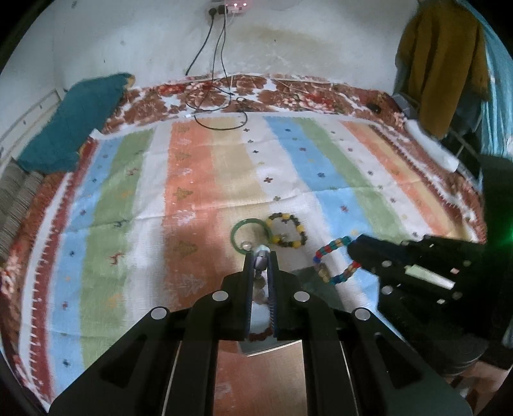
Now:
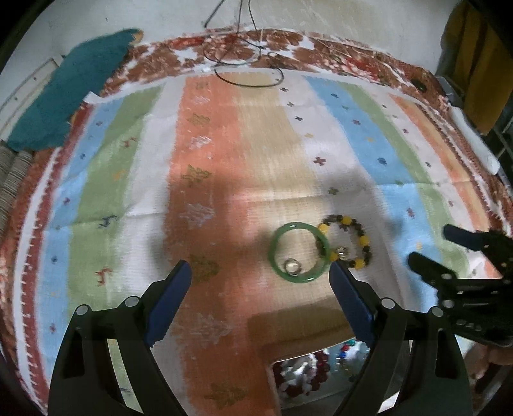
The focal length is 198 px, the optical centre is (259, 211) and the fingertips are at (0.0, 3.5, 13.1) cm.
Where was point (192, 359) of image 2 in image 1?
[178, 304]
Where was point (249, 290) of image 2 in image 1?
[217, 260]
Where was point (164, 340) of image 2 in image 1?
[160, 293]
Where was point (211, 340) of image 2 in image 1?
[192, 290]
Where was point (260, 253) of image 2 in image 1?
[225, 238]
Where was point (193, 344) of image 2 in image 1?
[179, 294]
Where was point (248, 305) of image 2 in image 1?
[216, 269]
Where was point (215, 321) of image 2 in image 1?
[195, 279]
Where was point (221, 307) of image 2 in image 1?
[199, 270]
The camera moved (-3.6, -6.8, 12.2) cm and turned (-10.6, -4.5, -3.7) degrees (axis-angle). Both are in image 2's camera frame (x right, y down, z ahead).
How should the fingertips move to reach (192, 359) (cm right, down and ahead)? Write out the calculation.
In image 1: (178, 304)
Lens distortion: too large to triangulate
Depth ≈ 15.2 cm
Right of the camera ≈ -7.0 cm
Down from the camera ≈ 15.3 cm
Offset = (right, down, depth) - fingertips = (-7.0, 15.3, 15.2) - (0.0, 3.5, 13.1) = (-7.0, 11.8, 2.1) cm
If I closed now, would that point be between the fingertips? no
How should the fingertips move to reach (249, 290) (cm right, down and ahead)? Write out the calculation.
In image 1: (217, 260)
Lens distortion: small
With the camera's turn undone = (217, 260) rotated by (10.6, 4.5, 3.7) degrees = (232, 220)
Parallax in y = 220 - 290 = -70 px
Pixels from centre = 220 - 211 = 9 px
Depth = (focal length × move down - pixels from centre × move ahead) / parallax = (198 × (-6.8) - 9 × 12.2) / (-70) = (-1346.4 - 109.8) / (-70) = -1456.2 / (-70) = 20.8 cm
Right of the camera ≈ -1.1 cm
Down from the camera ≈ 8.9 cm
Offset = (right, down, depth) - fingertips = (-1.1, 8.9, 20.8) - (0.0, 3.5, 13.1) = (-1.1, 5.4, 7.7) cm
If I closed now, would that point be between the fingertips? no
